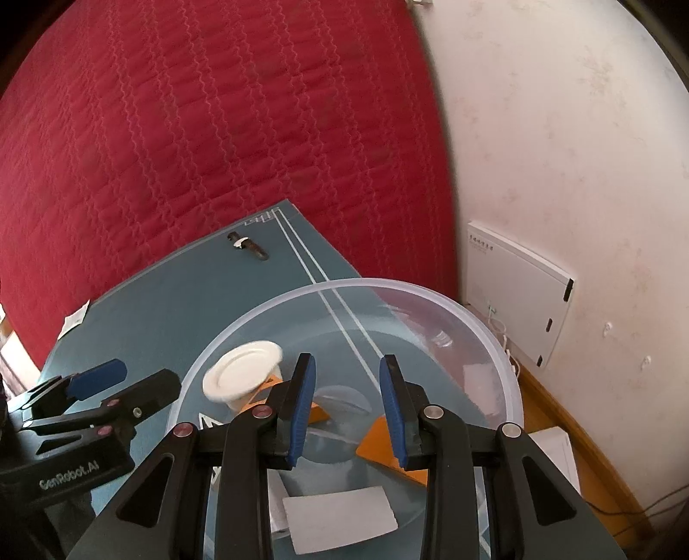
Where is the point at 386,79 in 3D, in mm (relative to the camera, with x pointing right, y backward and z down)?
(109, -526, -558)

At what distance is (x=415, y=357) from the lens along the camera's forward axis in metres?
0.188

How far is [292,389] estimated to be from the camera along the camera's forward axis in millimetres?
90

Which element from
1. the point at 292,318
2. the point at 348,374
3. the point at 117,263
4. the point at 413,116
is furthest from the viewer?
the point at 413,116

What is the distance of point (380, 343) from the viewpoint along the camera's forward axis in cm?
20.8

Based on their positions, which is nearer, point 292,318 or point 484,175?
point 292,318

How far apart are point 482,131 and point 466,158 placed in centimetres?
12.1

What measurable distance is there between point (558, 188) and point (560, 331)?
0.371 metres

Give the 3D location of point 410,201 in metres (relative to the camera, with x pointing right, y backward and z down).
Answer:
(0.191, -0.727, -0.262)

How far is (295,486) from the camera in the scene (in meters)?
0.129

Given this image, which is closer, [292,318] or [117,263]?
[292,318]

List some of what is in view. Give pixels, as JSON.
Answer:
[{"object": "clear plastic bowl", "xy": [490, 342]}]

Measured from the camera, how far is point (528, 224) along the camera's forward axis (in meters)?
0.547

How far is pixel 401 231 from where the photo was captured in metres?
0.764

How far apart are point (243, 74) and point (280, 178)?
289mm

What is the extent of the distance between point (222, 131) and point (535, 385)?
1147 millimetres

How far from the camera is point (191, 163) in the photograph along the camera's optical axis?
1.599 ft

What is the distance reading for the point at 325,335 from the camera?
230mm
